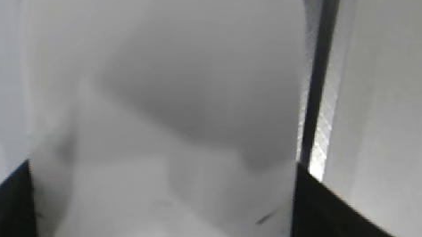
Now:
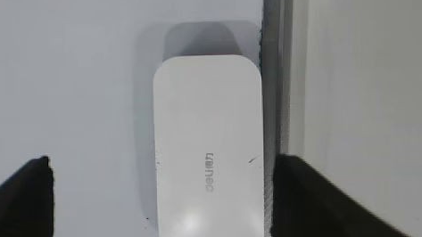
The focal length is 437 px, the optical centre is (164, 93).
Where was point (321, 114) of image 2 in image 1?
[400, 85]
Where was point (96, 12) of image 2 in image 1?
out of view
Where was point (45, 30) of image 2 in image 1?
out of view
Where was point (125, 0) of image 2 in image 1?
out of view
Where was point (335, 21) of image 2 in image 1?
out of view
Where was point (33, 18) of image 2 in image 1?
out of view
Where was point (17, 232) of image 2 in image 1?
on the gripper
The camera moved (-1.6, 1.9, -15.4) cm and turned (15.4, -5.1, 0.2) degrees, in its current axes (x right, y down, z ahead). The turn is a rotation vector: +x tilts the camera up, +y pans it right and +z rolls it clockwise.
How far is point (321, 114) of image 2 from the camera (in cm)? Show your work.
Same point in image 1: (400, 85)
Lens distortion: small
Without the rotation = (400, 85) rotated by (-15.4, 5.1, -0.2) degrees = (462, 207)
Disparity in x = 462 − 321 = 141 px
Pixels from centre = 462 − 164 = 298 px
Depth = (focal length × move right − pixels from centre × move ahead) ÷ disparity = (437 × (-1.6) − 298 × (-15.4)) ÷ 141 = (-699.2 − (-4589.2)) ÷ 141 = 3890 ÷ 141 = 27.6 cm
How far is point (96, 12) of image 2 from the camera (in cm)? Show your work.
Same point in image 1: out of view, so can't triangulate
Estimated depth ≈ 27.4 cm
